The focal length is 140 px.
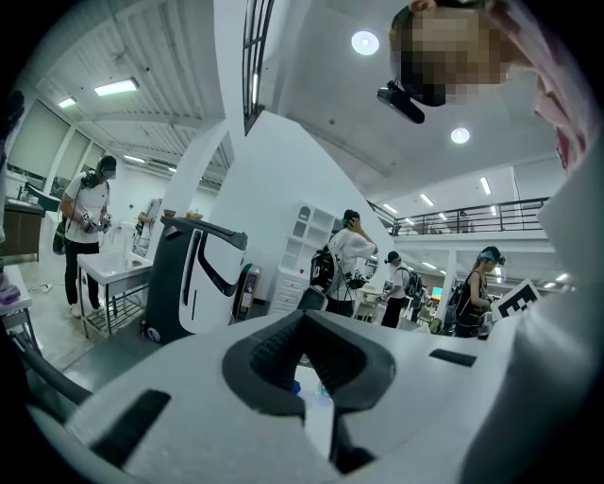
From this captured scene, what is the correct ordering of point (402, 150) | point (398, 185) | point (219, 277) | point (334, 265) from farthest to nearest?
1. point (398, 185)
2. point (402, 150)
3. point (334, 265)
4. point (219, 277)

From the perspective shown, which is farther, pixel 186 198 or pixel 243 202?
pixel 243 202

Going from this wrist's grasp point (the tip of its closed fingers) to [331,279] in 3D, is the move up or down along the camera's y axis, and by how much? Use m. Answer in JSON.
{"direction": "down", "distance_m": 0.286}

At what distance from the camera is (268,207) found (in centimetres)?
228.1

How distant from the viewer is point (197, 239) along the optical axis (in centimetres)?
84.5

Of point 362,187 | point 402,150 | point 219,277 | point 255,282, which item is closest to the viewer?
point 219,277

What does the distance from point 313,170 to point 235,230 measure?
178.4 centimetres

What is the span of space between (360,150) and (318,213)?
486.7 cm

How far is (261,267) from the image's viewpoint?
222.2cm

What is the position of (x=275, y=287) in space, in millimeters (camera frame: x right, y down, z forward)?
(-349, 639, 1836)

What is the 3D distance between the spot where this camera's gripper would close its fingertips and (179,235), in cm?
109.9

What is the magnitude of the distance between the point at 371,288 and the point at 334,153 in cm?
584.7

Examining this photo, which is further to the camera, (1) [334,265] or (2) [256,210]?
(2) [256,210]

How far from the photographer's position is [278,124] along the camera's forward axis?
2377 millimetres

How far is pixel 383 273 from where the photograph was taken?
10.060 feet

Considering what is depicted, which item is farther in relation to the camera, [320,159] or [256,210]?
[320,159]

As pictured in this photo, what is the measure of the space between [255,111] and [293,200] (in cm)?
221.3

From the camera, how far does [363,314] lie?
2518 millimetres

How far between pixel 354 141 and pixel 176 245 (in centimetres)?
642.1

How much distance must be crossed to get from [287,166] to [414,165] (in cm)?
567.3

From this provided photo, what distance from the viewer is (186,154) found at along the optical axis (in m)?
1.154

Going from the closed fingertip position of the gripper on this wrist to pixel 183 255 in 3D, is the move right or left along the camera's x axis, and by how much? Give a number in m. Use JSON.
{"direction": "left", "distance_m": 0.810}

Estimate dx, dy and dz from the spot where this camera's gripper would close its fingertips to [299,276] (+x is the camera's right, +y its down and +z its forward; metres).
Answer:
(-0.028, 0.435, 1.767)

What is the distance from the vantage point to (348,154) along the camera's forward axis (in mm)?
5558

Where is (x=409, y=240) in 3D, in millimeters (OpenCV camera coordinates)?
(3985, 9, 4502)

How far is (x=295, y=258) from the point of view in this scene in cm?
225.0

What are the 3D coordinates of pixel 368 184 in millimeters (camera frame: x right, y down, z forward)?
(3615, -2981, 6910)
